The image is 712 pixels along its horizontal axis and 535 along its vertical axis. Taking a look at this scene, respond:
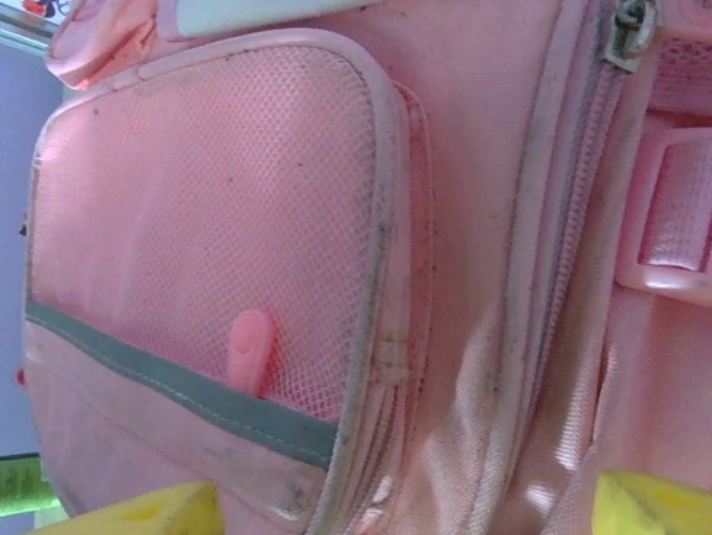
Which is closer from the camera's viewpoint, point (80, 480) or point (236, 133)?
point (236, 133)

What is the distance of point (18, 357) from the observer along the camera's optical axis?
667 millimetres

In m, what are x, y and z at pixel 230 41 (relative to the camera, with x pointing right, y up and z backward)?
(-0.034, 0.061, -0.156)

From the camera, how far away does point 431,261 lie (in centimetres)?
11.9

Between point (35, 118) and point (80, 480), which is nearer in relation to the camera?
point (80, 480)

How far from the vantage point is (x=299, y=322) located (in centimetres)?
12.6

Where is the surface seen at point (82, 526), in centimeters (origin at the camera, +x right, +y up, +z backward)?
(-3.6, -3.5, -7.7)

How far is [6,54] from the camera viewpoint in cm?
70.2

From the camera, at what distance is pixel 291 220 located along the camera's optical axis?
132 millimetres

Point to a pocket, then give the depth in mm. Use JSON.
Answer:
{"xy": [204, 266], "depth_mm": 154}

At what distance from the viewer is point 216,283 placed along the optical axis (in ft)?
0.49

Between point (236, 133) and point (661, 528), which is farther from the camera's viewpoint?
point (236, 133)

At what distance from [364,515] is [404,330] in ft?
0.14

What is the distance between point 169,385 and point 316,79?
90 millimetres

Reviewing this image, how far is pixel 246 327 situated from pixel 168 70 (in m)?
0.09

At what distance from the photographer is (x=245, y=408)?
0.13 metres

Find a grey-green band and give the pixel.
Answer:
(190, 400)

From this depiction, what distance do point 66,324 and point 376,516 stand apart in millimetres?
147

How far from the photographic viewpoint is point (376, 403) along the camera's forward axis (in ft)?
0.38
